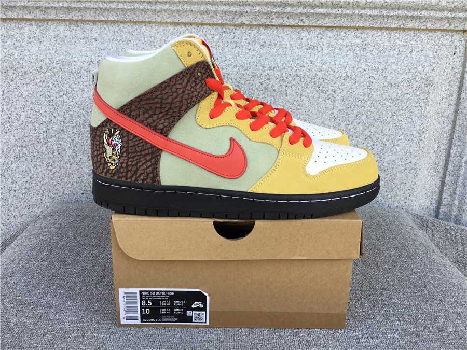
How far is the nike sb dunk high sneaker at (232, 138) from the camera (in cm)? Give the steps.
Opposite edges: (91, 145), (375, 158)
True size parallel to the image plane ~ 28.7 cm
Apparent size = sqrt((375 - 91)**2 + (158 - 145)**2) = 284 px
Focal length ~ 420 px
Depth = focal length * true size / apparent size = 420 * 28.7 / 284 = 42.4 cm
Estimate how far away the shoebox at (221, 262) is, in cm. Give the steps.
Opposite edges: (111, 256), (363, 254)
True size parallel to the image plane ~ 34.8 cm
Apparent size = sqrt((363 - 111)**2 + (256 - 254)**2) = 252 px
Depth = focal length * true size / apparent size = 420 * 34.8 / 252 = 58.0 cm
